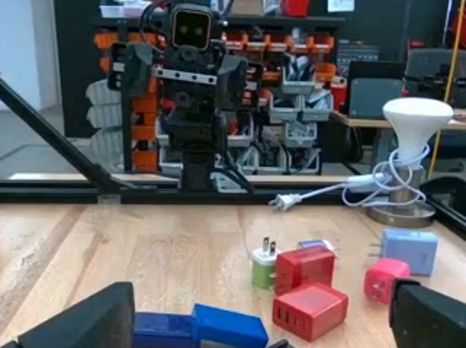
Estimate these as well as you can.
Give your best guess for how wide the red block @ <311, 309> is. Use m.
My estimate is 0.057 m.
